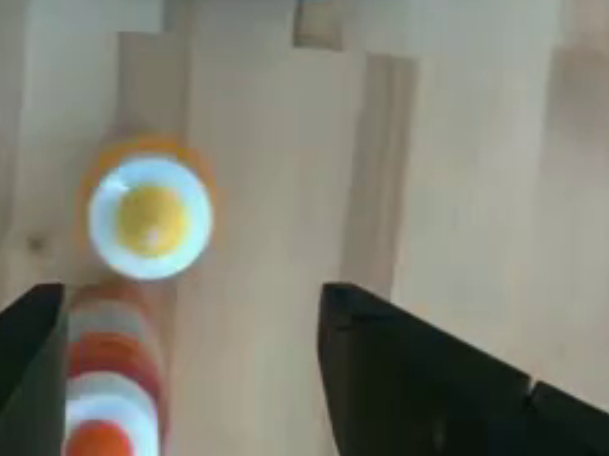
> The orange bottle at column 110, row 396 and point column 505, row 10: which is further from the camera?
point column 505, row 10
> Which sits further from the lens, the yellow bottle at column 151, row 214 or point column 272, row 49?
point column 272, row 49
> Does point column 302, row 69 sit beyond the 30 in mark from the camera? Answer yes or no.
No
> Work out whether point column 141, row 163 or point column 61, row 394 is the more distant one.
point column 141, row 163
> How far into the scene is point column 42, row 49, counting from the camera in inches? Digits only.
9.7
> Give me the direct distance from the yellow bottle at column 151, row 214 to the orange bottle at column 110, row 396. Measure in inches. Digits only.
1.7
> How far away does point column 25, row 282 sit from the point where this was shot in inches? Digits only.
10.0
